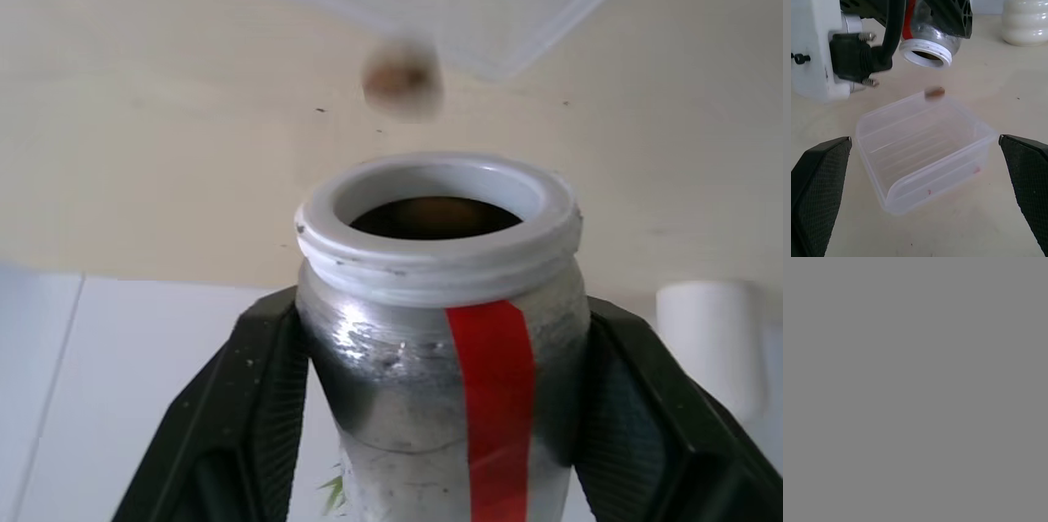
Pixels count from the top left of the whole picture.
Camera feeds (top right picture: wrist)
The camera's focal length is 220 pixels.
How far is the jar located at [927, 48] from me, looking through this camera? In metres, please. 0.150 m
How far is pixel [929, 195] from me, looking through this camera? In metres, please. 0.186 m
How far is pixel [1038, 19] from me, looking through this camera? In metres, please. 0.374 m
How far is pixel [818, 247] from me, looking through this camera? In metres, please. 0.064 m
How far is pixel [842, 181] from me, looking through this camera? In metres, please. 0.088 m
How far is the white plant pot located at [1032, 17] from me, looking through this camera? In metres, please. 0.373 m
